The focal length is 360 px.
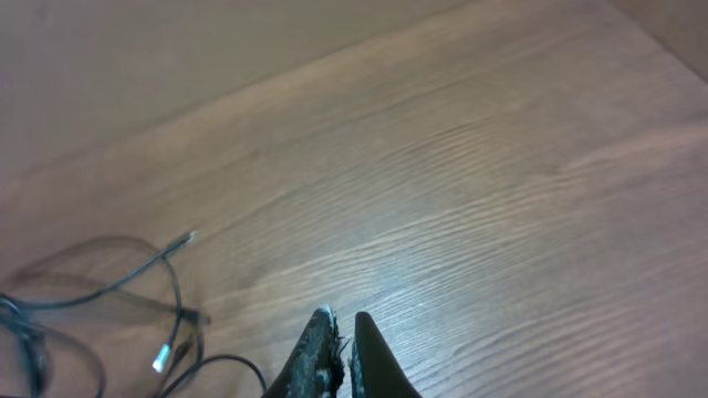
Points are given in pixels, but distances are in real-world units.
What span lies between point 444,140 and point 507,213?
0.141 metres

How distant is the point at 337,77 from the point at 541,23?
1.168 ft

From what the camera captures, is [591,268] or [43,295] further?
[43,295]

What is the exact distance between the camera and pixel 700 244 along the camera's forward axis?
1.343ft

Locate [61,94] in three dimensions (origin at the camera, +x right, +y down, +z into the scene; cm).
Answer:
(-47.1, -16.7, 57.9)

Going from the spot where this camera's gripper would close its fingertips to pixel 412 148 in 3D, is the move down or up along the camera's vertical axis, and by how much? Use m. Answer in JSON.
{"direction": "up", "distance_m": 0.108}

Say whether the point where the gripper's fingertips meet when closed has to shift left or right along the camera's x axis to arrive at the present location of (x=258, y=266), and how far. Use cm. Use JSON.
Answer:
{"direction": "left", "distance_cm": 12.9}

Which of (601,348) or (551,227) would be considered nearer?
(601,348)

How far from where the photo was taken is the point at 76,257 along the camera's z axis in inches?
22.38

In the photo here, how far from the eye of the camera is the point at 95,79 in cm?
57.6

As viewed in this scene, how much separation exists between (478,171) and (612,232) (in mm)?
175

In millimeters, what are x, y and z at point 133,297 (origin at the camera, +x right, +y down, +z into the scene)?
(-315, 146, 517)

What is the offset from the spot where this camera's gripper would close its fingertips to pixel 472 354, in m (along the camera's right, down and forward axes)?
(0.138, 0.143, 0.309)

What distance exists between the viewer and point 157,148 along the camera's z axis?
25.20 inches

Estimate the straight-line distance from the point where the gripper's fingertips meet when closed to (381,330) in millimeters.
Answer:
365

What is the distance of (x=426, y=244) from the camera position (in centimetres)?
47.1

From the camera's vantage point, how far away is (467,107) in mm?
554

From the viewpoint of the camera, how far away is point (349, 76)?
629 millimetres

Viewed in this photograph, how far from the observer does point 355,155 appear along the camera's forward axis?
55.4 centimetres

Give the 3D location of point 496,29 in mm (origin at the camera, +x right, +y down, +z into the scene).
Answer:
(250, -289, 615)

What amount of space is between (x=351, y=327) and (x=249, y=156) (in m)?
0.539

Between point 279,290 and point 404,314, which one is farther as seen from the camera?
point 279,290

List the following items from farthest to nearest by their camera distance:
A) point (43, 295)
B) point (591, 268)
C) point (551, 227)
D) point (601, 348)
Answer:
point (43, 295) > point (551, 227) > point (591, 268) > point (601, 348)

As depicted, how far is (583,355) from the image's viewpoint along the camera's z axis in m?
0.384

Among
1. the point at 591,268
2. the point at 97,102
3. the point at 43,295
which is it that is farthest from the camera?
the point at 97,102

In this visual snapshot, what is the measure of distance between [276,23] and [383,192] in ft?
1.107

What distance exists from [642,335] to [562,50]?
427mm
